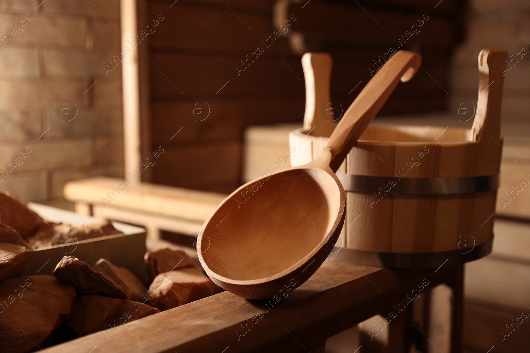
Prompt: What width must the gripper clear to close on the ladle handle at (370, 103)? Answer in m. Tell me briefly.
Response: About 0.028 meters.

Prompt: Is the wooden ladle at (292, 207) more than 0.06 meters in width?
Response: yes

Prompt: What's farther from the viewpoint: the wooden bucket at (423, 184) or the sauna stone at (68, 233)? Tell me briefly.
Response: The sauna stone.

